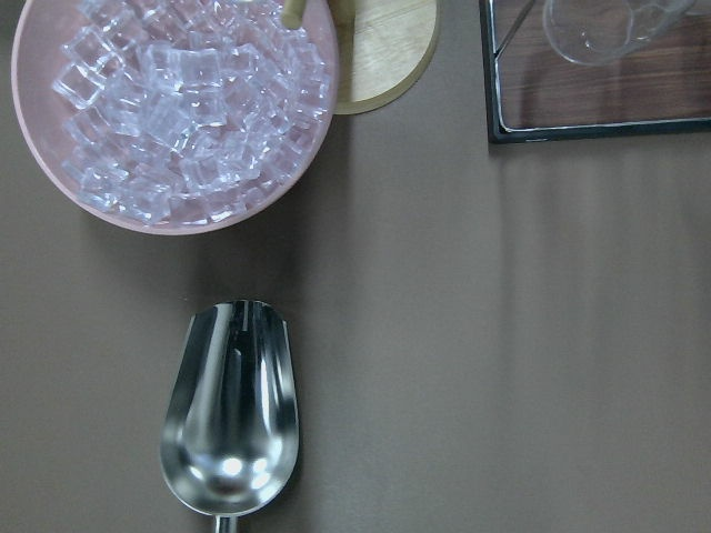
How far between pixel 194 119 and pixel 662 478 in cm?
43.1

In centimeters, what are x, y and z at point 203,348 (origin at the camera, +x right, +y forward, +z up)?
(-11.3, 38.0, -6.2)

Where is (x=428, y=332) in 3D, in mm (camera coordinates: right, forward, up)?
(55, 396, -52)

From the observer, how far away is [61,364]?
1.318 feet

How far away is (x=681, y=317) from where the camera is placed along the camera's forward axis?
39.2cm

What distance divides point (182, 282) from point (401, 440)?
0.687 ft

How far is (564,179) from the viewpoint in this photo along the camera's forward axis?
1.299ft

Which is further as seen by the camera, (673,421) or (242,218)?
(673,421)

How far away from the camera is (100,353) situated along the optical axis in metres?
0.401

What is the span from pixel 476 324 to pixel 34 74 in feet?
1.138

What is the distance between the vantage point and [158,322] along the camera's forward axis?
15.80 inches

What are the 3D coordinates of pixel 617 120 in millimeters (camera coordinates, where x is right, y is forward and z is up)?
(199, 392, 110)

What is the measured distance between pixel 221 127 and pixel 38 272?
19.8cm

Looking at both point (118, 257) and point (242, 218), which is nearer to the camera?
point (242, 218)

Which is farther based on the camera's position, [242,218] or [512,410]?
[512,410]

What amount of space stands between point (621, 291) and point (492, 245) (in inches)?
4.10

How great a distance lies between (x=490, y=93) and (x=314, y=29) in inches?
5.56

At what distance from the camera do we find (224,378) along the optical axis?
378mm

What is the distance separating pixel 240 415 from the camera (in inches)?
14.78

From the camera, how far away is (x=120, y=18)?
35.1 cm

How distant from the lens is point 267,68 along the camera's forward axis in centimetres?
34.9
